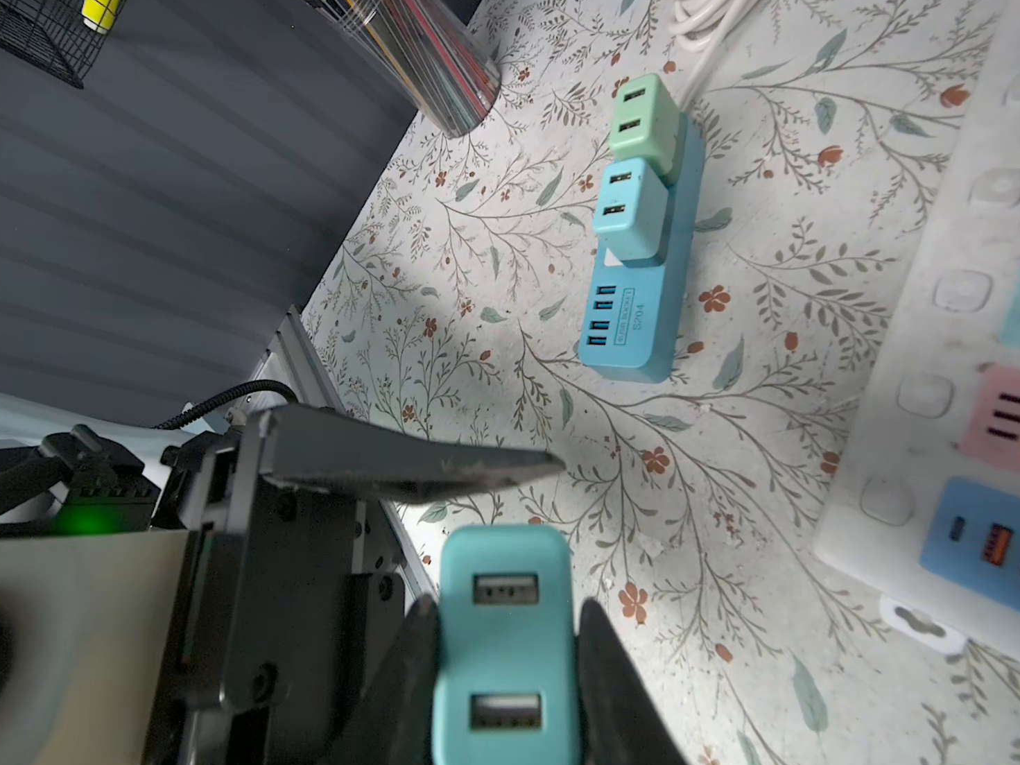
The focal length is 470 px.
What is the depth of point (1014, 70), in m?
0.20
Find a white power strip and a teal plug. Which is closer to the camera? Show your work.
White power strip: at (998, 480), depth ≈ 16.6 cm
Teal plug: at (633, 197), depth ≈ 24.3 cm
Depths: 16.6 < 24.3
Answer: white power strip
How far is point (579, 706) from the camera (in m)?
0.08
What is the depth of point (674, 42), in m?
0.35
